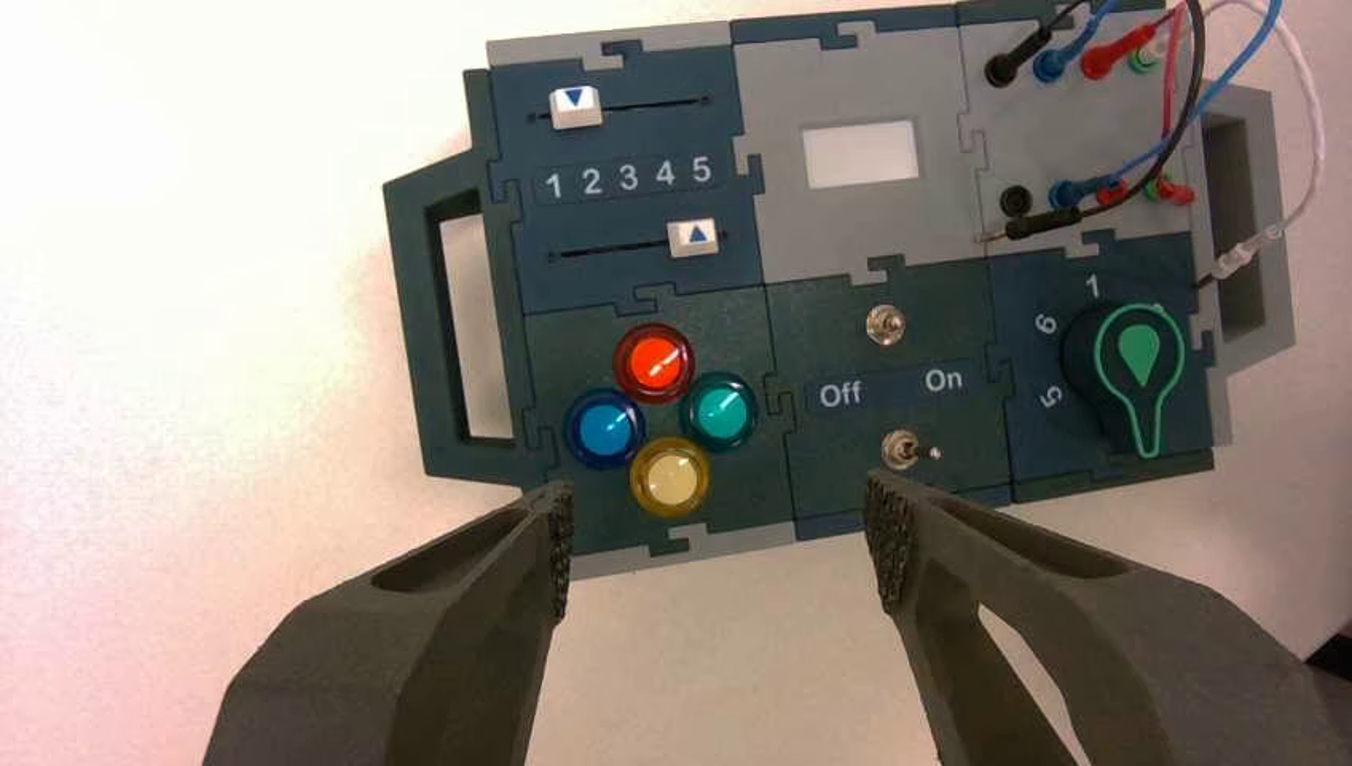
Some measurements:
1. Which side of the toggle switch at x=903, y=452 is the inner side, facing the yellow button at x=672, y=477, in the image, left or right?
left
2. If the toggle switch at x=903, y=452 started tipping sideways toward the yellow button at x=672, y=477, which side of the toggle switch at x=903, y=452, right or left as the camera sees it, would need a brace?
left
